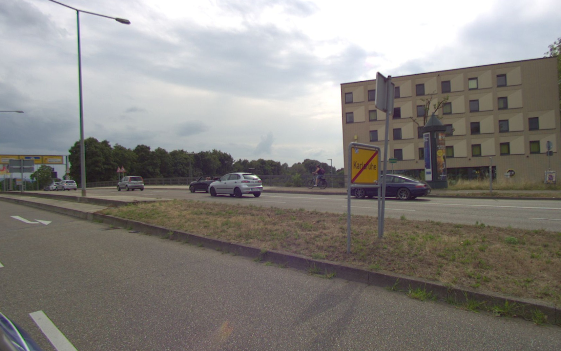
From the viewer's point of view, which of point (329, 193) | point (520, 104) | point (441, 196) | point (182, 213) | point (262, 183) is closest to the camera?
point (182, 213)

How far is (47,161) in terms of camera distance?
67.8 m

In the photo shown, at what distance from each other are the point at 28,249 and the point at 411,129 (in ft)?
145

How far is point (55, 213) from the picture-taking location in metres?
16.0

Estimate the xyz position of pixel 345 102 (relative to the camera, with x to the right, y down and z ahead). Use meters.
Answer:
(9.20, -10.11, 47.71)

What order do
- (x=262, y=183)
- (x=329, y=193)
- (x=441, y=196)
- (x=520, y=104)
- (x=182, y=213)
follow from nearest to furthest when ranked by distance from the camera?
(x=182, y=213) < (x=441, y=196) < (x=262, y=183) < (x=329, y=193) < (x=520, y=104)

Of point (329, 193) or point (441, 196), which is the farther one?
point (329, 193)

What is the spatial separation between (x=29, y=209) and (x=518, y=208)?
24.8m

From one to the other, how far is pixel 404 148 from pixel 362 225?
40587 millimetres

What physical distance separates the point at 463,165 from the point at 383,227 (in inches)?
1622

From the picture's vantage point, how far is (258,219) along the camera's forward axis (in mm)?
9141

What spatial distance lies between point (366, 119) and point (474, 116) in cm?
1329

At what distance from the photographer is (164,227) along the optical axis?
899cm

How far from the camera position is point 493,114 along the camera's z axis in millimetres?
41170

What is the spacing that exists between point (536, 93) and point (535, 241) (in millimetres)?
44486

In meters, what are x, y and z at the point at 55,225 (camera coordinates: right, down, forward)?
(-7.92, 1.69, 12.16)

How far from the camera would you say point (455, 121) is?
140ft

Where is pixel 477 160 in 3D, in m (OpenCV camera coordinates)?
(24.72, -1.85, 41.82)

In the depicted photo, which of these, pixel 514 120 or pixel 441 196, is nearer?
pixel 441 196

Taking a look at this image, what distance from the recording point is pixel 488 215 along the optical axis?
34.5 feet

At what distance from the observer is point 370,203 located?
16062mm

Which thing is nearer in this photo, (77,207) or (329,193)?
(77,207)

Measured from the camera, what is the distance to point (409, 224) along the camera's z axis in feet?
23.8
